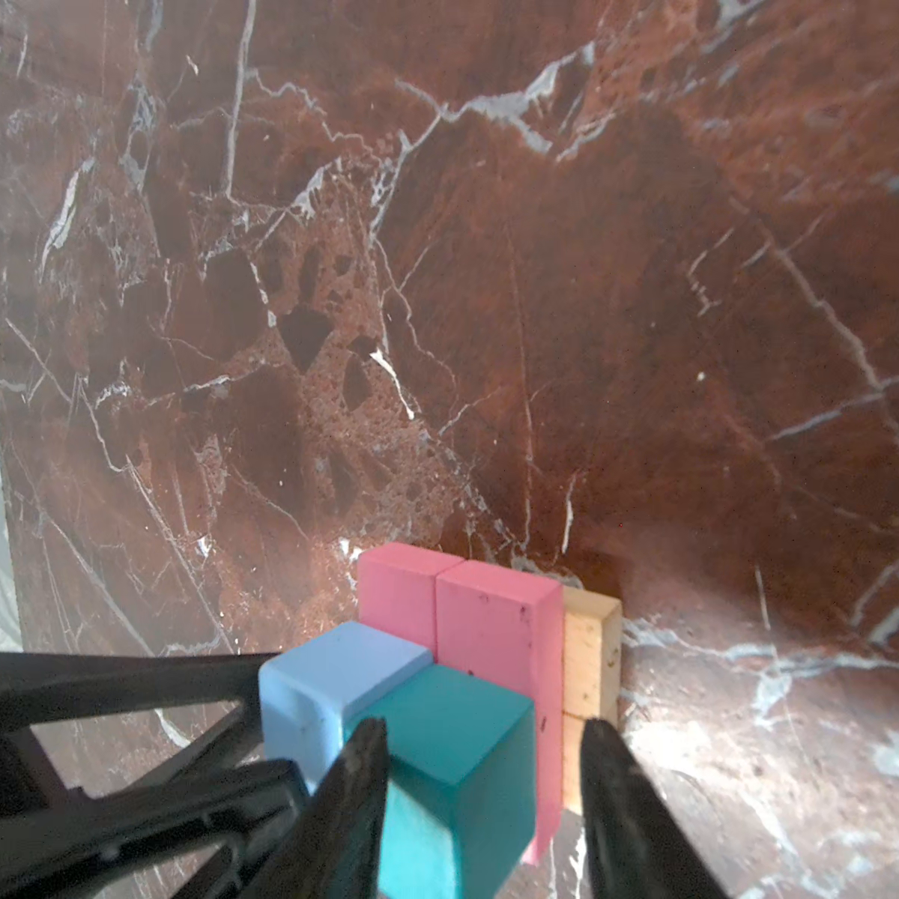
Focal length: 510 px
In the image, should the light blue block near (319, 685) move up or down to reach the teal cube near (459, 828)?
Down
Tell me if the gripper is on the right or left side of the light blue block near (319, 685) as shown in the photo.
Right
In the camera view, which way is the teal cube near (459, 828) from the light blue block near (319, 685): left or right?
Right
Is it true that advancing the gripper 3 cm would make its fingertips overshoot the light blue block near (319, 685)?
Yes
